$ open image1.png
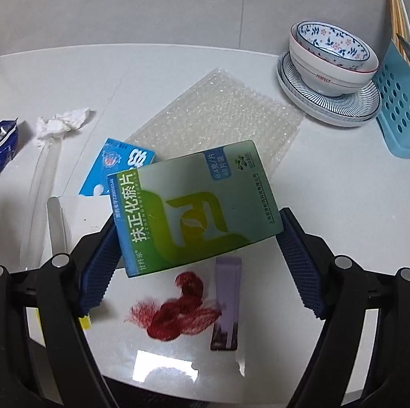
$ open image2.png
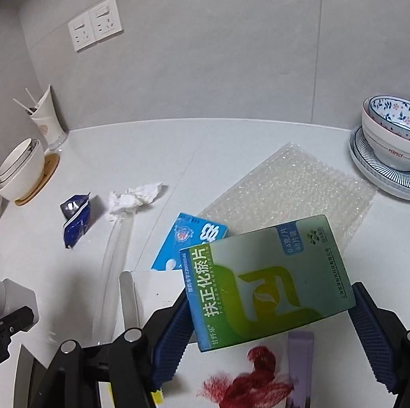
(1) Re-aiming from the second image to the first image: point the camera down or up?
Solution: down
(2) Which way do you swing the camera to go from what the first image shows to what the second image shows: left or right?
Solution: left
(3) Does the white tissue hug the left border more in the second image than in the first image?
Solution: no
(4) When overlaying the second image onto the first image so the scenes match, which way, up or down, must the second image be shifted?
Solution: up
